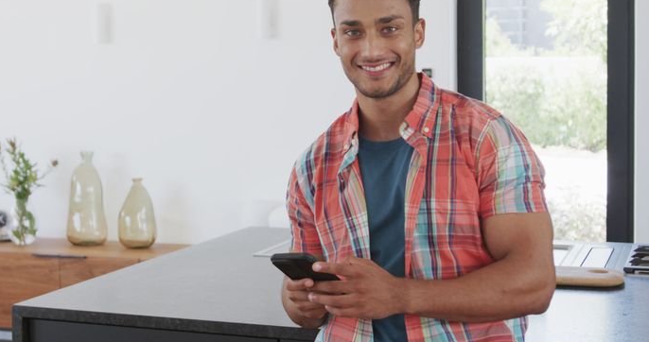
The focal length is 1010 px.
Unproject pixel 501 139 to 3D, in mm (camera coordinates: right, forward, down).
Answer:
(290, 1673, -52)

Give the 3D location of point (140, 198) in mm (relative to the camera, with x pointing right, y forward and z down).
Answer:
(-887, 4827, 135)

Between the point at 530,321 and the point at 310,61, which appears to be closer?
the point at 530,321

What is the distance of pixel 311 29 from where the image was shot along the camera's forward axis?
475 cm

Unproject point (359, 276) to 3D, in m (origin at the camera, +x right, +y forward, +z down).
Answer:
(0.06, 1.60, 0.17)

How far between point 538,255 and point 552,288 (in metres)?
0.06

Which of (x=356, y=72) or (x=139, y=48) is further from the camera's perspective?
(x=139, y=48)

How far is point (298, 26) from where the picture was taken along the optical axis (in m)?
4.77

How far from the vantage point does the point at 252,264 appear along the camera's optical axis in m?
2.72

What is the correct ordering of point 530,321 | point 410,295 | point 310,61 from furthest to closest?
1. point 310,61
2. point 530,321
3. point 410,295

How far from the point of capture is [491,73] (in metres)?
4.71

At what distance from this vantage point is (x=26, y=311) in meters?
2.17

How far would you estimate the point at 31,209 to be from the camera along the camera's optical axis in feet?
17.3

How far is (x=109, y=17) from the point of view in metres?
5.02

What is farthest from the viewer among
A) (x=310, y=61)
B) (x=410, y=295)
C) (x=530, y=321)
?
(x=310, y=61)

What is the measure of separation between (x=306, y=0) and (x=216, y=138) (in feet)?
2.67

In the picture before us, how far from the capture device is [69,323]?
2172 mm

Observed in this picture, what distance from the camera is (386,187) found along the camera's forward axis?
68.2 inches

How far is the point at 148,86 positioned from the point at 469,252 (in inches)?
140

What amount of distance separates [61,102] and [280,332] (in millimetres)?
3474

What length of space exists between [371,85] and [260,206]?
3168mm

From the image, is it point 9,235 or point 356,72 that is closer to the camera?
point 356,72

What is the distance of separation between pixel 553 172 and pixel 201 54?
69.5 inches
